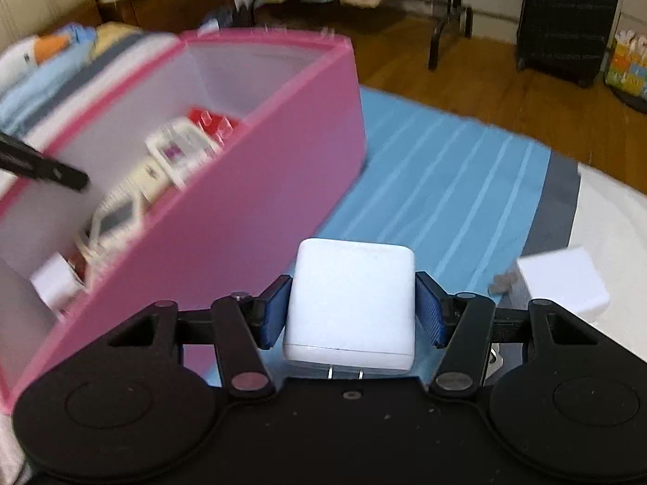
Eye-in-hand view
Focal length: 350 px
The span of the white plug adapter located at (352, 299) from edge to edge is 45 millimetres.
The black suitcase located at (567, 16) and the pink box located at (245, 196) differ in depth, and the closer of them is the pink box.
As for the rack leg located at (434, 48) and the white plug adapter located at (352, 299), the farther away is the rack leg.
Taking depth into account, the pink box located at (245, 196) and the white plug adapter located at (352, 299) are 76 millimetres apart.
